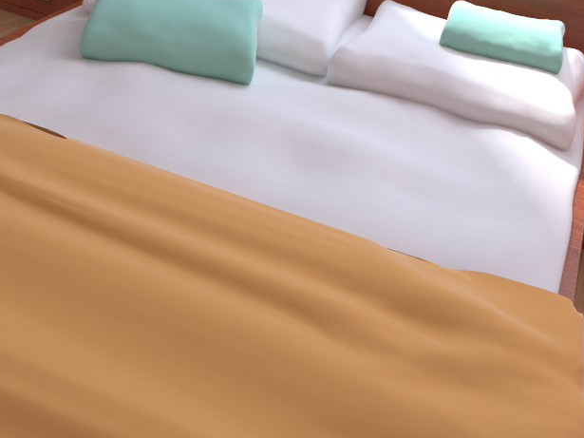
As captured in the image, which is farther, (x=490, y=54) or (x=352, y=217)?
(x=490, y=54)

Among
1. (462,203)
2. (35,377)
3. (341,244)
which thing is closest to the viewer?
(35,377)

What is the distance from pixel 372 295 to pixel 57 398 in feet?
1.69

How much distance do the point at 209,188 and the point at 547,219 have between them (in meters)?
0.68

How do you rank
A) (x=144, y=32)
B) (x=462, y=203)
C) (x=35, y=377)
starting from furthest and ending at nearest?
(x=144, y=32), (x=462, y=203), (x=35, y=377)

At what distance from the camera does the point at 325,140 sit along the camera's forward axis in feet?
5.86

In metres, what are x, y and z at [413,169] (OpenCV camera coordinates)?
(0.26, -0.10, 1.78)

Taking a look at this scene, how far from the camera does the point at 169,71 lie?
194 centimetres

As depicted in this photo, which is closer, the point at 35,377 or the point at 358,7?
the point at 35,377

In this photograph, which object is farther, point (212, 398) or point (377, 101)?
point (377, 101)

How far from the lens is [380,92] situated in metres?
2.05

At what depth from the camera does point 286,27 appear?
2147mm

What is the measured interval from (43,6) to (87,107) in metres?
1.23

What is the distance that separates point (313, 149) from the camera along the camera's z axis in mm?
1762

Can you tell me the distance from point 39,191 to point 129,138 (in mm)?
306

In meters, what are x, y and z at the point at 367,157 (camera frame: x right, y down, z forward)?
(0.16, -0.13, 1.76)

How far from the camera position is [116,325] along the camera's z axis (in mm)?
1215

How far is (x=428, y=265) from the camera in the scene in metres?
1.45

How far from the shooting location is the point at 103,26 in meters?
1.91

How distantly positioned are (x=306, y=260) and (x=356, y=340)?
0.19 m

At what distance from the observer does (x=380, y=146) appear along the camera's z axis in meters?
1.82

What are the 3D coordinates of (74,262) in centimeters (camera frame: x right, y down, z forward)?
(-33, 7, 129)

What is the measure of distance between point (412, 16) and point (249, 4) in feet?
1.68
